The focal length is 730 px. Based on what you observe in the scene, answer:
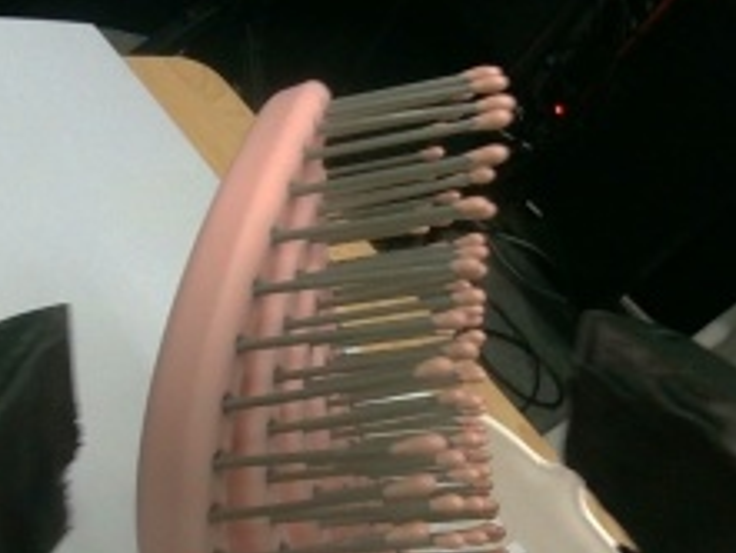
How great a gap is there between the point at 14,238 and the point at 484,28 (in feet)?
4.20

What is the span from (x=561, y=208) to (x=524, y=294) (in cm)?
22.8

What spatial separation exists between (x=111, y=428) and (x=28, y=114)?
16.8 cm

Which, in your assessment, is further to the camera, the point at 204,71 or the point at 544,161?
the point at 544,161

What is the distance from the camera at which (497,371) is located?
1607 mm

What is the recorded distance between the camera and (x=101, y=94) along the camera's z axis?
0.36 metres

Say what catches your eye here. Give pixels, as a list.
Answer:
- pink hairbrush (278, 468)

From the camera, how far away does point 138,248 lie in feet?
0.98

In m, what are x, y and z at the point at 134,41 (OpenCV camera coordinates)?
(-0.474, -0.477, 1.438)

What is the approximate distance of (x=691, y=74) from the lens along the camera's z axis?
1.68m

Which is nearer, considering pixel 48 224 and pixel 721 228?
pixel 48 224

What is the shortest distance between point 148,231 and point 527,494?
20.2 centimetres

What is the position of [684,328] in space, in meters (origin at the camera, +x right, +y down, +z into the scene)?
(0.632, 0.109, 1.593)

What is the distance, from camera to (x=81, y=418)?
0.749 ft

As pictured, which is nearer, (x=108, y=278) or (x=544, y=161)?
(x=108, y=278)

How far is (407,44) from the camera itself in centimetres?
147.1

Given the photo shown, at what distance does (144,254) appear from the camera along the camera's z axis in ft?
0.98

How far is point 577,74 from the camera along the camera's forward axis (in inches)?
74.54
